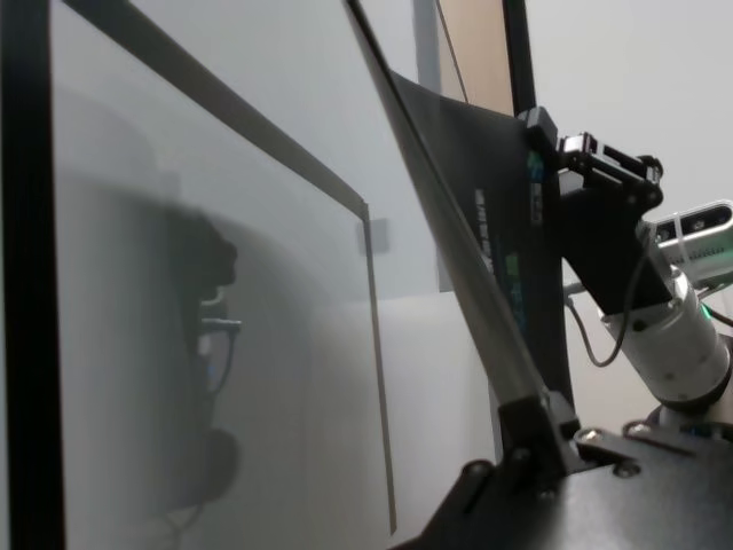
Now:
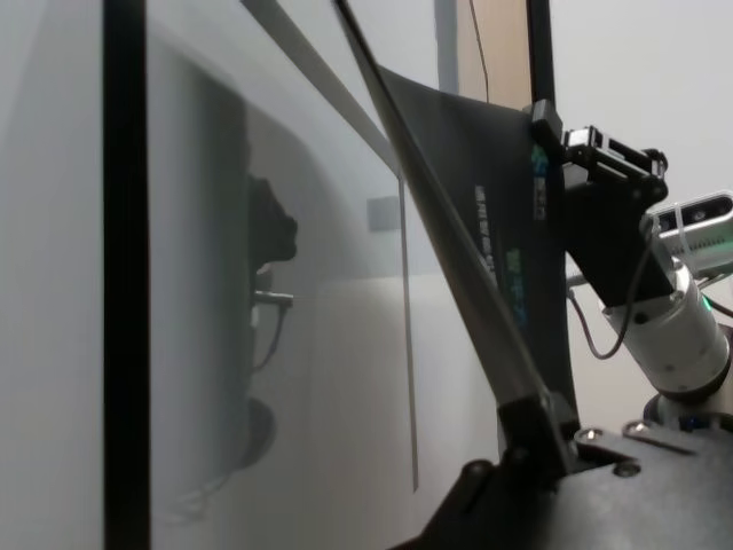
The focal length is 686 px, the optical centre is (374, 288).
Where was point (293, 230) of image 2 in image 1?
[233, 256]
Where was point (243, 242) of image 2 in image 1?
[173, 271]
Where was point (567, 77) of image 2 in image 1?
[544, 97]
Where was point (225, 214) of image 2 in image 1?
[150, 243]
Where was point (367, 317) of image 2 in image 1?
[327, 343]
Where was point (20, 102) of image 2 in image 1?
out of view
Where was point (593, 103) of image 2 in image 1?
[571, 122]
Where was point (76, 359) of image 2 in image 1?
out of view
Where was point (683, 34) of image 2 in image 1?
[657, 52]
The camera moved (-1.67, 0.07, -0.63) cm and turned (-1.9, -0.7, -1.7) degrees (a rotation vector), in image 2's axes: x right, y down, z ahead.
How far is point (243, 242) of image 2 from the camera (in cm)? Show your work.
Match in image 1: (173, 271)
Lens distortion: small
Without the rotation = (173, 271) rotated by (1.9, 0.7, 1.7) degrees = (183, 242)
Disparity in x = 183 − 243 = -60 px
Pixels from centre = 183 − 374 = -191 px
Depth = (focal length × move right − pixels from centre × move ahead) ÷ disparity = (686 × (-1.67) − (-191) × (-0.63)) ÷ (-60) = (-1145.62 − 120.33) ÷ (-60) = -1265.95 ÷ (-60) = 21.1 cm
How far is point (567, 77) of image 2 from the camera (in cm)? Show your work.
Match in image 1: (544, 97)
Lens distortion: small
Without the rotation = (544, 97) rotated by (1.9, 0.7, 1.7) degrees = (561, 77)
Disparity in x = 561 − 567 = -6 px, too small to triangulate
Estimated depth ≈ 179.0 cm
